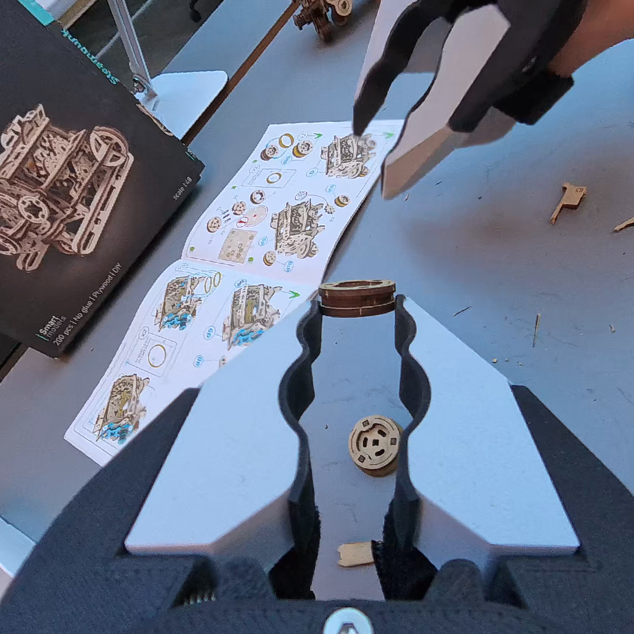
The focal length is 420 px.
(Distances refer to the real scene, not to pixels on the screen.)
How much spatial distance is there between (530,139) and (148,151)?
28.5 cm

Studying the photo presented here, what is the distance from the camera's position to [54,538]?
68 mm

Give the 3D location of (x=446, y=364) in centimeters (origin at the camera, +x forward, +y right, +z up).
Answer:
(9.8, 3.2, -1.2)

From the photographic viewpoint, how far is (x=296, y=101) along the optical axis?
40.5 cm

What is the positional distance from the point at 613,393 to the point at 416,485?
0.472ft

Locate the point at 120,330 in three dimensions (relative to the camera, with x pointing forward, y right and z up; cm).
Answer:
(34.6, -14.9, -1.2)

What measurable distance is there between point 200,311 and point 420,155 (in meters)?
0.18

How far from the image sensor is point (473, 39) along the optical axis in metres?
0.16

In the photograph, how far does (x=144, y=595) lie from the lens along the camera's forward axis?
5.9 cm

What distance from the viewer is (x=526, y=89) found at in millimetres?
184

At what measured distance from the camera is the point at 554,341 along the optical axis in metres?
0.19

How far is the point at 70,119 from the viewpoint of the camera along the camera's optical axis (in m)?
0.33

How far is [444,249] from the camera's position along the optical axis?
0.24 meters

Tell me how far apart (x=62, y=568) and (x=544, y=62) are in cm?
19.6

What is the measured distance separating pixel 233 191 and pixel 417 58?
7.50 inches

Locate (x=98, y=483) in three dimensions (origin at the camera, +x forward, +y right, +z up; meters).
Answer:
(0.076, -0.037, -0.029)

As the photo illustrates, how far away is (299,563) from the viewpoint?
0.19 m

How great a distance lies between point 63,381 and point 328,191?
24.8cm
